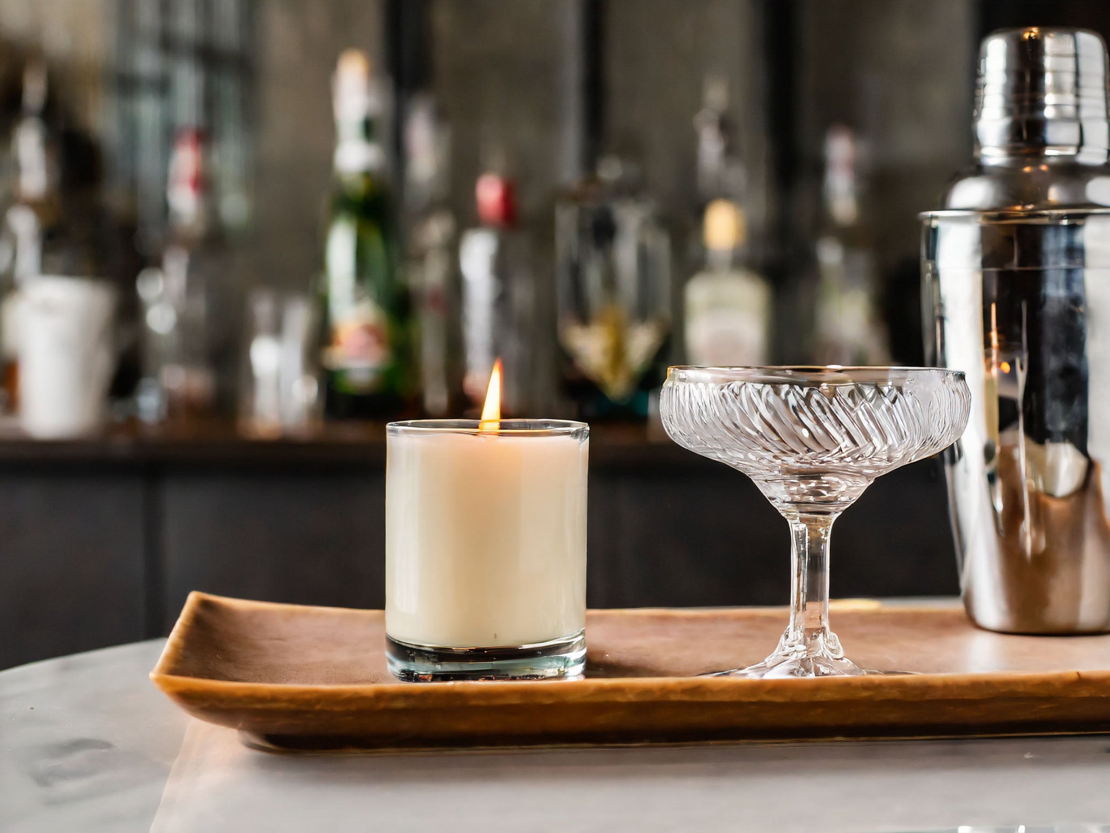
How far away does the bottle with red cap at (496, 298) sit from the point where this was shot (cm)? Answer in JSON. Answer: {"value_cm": 160.0}
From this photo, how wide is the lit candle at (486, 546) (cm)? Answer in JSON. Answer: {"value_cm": 7.3}
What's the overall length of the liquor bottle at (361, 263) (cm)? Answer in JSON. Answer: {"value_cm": 30.0}
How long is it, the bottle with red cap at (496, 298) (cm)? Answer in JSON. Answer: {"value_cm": 19.3}
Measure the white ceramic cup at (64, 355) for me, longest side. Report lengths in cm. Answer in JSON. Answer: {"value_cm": 11.9}
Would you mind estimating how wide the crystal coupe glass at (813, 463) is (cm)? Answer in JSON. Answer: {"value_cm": 10.8}
